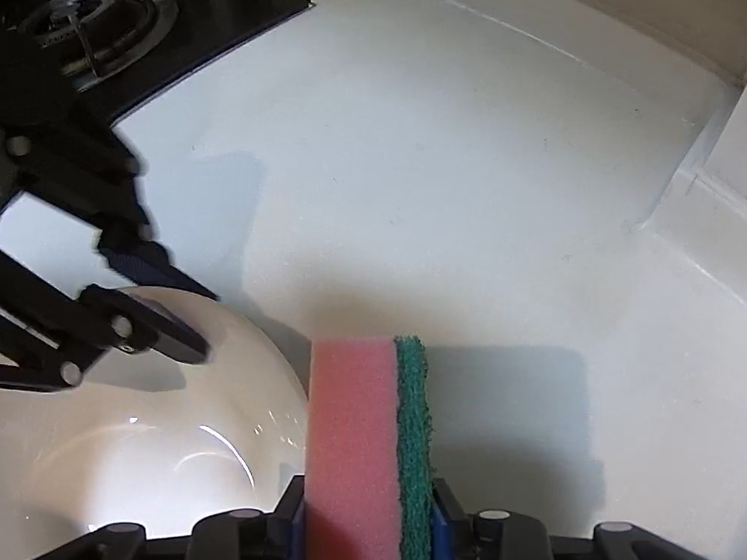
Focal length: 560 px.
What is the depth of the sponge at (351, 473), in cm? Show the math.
True span ≈ 2.9 cm
Endpoints: (305, 474), (431, 472)
Span in the image = sqrt((431 - 305)^2 + (474 - 472)^2) = 126 px
Distance from the camera = focal length * true span / span in the image = 560 * 2.9 / 126 = 12.9 cm
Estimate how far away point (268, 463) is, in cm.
23.5
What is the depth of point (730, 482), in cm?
24.3
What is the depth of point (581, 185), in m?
0.333
